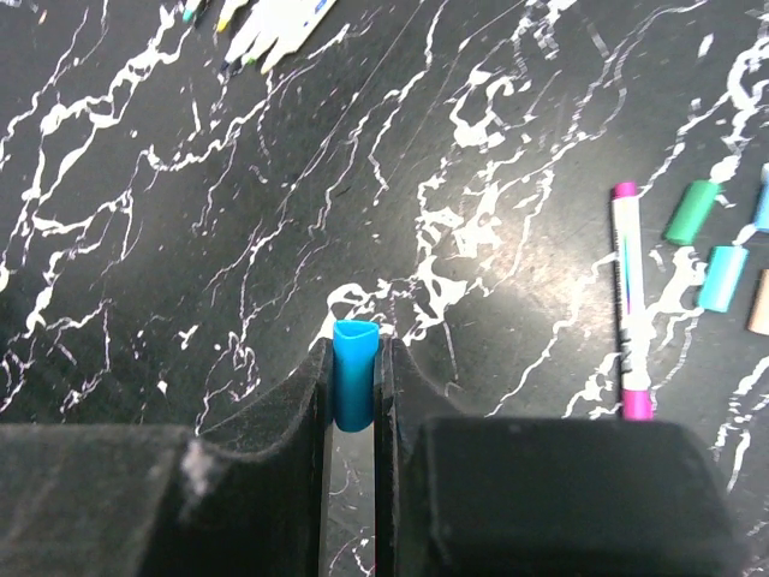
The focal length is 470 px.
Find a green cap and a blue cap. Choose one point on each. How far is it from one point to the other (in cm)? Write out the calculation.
Green cap: at (692, 210), depth ≈ 21.9 cm
Blue cap: at (727, 259), depth ≈ 21.8 cm
Gap across the image ≈ 2.7 cm
Depth gap = 21.9 − 21.8 = 0.1 cm
Distance = √(gap across the image² + depth gap²) = √(2.7² + 0.1²) = 2.7 cm
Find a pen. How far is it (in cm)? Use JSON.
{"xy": [626, 215], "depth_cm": 22.5}
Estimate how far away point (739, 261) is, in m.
0.215
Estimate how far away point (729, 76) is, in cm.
22.4
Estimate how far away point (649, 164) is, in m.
0.231
